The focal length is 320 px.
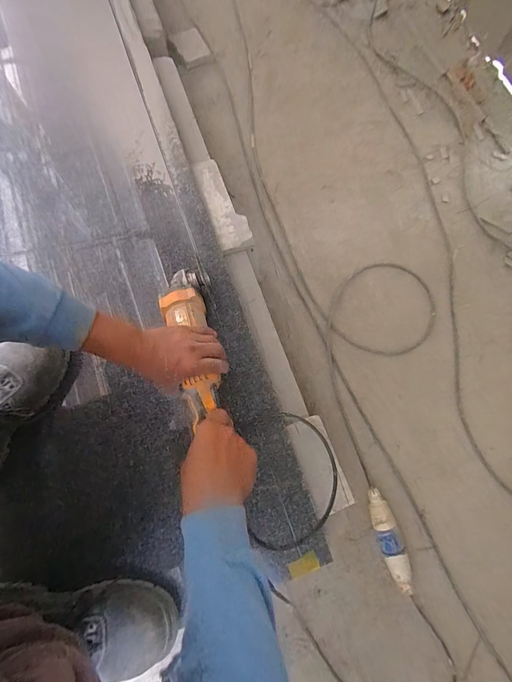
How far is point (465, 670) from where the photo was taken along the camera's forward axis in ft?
2.12

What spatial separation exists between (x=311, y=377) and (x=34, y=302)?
0.59m

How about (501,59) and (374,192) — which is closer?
(374,192)

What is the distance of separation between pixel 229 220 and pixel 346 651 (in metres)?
0.94

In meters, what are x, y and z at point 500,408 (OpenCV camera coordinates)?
(0.614, 0.170, 0.798)

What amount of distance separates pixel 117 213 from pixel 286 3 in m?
1.14

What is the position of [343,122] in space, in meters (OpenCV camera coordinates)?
(0.279, -0.702, 1.015)

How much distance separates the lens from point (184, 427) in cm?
56.1

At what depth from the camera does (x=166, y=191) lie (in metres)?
0.69

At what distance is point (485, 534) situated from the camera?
71.7 centimetres

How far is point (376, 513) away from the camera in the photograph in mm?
687

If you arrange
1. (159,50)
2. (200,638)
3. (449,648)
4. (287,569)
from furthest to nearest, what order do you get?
(159,50) → (449,648) → (287,569) → (200,638)

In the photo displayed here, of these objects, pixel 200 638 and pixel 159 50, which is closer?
pixel 200 638

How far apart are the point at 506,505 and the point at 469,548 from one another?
13.1cm

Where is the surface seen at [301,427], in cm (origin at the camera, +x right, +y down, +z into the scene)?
(8.6, 16.4, 60.1)

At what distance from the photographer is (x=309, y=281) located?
2.804ft

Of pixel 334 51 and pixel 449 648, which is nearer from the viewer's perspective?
pixel 449 648

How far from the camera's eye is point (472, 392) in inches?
31.78

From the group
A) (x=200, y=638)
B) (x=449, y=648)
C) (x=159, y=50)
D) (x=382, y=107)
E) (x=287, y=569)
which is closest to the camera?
(x=200, y=638)

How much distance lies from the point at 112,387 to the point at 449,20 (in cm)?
167.9

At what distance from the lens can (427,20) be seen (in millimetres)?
1151

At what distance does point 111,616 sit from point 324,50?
1.60 m

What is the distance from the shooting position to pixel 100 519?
0.52 m
